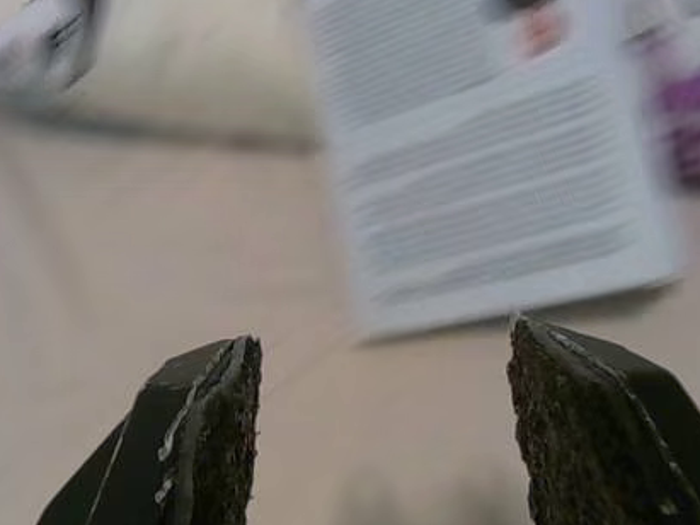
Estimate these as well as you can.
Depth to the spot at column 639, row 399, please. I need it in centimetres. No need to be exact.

Around 7 centimetres

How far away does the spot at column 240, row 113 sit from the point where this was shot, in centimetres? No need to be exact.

Around 37 centimetres

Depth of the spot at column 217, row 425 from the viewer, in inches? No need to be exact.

Around 3 inches

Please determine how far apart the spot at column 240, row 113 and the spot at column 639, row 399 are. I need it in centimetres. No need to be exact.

Around 33 centimetres

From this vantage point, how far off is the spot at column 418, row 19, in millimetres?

Around 316 millimetres

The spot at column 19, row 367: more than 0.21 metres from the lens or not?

Yes

